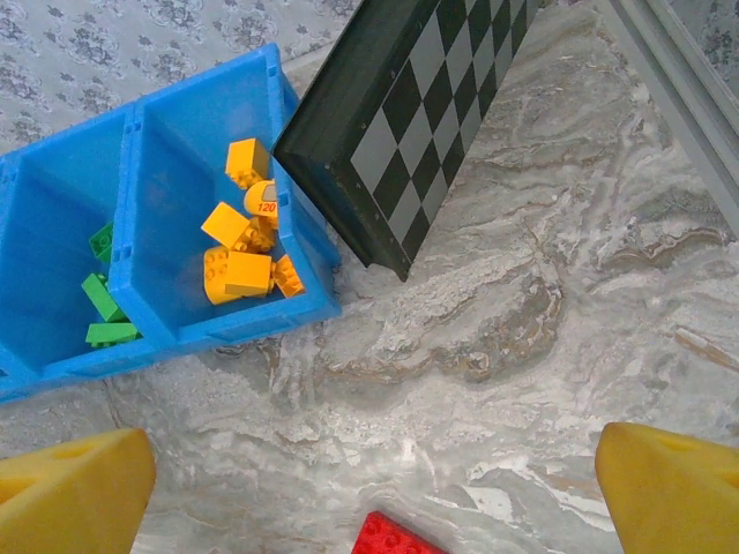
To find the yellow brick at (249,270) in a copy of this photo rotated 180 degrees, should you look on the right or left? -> right
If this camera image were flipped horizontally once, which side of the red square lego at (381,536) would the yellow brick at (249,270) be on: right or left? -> right
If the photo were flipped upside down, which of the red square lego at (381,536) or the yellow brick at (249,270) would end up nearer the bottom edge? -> the yellow brick
